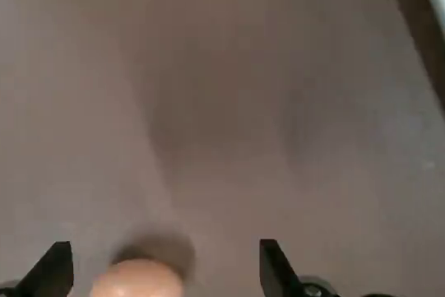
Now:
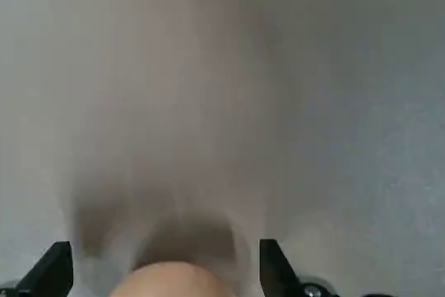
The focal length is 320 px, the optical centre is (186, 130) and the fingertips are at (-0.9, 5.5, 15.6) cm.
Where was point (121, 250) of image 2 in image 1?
[101, 248]
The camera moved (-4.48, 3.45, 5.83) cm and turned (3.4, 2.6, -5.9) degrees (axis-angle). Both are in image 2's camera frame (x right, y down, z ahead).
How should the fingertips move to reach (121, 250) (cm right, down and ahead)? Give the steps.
In image 1: (101, 248)
Lens distortion: small
With the camera's turn undone = (101, 248) rotated by (-3.4, -2.6, 5.9) degrees = (70, 261)
Shift in x = 70 - 121 = -51 px
Pixels from centre = 70 - 186 = -116 px
Depth = (focal length * move right - pixels from centre * move ahead) / shift = (320 * (-4.48) - (-116) * 5.83) / (-51) = (-1433.6 - (-676.28)) / (-51) = -757.32 / (-51) = 14.8 cm
Right of the camera = (x - centre x) * depth / focal length = (121 - 186) * 14.8 / 320 = -3.0 cm
Down from the camera = (y - centre y) * depth / focal length = (250 - 130) * 14.8 / 320 = 5.5 cm
From the fingertips = (right, down, depth) - fingertips = (-3.0, 5.5, 14.8) - (-0.9, 5.5, 15.6) = (-2.1, 0.0, -0.8) cm
Between the fingers? maybe
